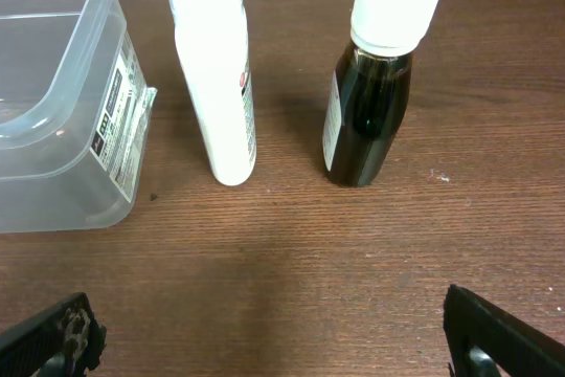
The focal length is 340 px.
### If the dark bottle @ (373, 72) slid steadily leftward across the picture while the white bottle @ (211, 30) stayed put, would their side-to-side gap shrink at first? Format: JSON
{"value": "yes"}

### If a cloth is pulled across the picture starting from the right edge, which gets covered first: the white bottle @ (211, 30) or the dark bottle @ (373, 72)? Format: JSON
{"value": "the dark bottle"}

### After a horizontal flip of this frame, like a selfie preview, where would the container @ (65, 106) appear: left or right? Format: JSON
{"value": "right"}

